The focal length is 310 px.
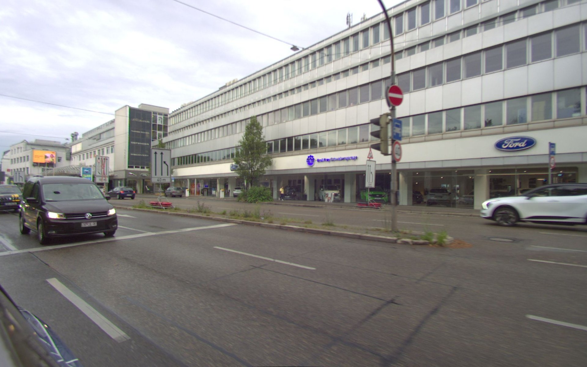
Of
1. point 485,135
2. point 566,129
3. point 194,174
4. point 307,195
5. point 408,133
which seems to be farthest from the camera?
point 194,174

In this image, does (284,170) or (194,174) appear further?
(194,174)

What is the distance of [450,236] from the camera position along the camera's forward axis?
7.25m

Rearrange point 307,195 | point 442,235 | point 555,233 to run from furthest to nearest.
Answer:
point 307,195 → point 555,233 → point 442,235

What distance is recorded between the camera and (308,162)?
31951 mm

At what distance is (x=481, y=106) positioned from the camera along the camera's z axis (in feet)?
66.9

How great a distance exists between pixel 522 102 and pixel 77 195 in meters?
25.1

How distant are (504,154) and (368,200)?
11296 millimetres

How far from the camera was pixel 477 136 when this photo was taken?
66.6ft

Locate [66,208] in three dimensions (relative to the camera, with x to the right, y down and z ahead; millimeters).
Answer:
(-6055, 689, 8300)

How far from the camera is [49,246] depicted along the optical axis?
7.61 metres

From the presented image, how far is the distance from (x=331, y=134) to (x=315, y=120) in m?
2.30

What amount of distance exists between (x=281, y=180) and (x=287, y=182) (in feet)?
19.6

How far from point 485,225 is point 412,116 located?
14197 mm

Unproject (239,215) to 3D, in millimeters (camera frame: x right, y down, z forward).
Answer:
(-2137, 1387, 13220)

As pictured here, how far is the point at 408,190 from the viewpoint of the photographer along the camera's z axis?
27.9 m

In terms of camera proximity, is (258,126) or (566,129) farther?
(258,126)

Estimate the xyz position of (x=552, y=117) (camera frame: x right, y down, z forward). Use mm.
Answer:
(15286, -3677, 17711)

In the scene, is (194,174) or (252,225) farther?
(194,174)

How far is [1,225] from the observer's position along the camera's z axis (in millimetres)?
12024

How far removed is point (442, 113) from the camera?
23968mm

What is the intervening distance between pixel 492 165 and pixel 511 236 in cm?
1337

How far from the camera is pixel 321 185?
43.1m
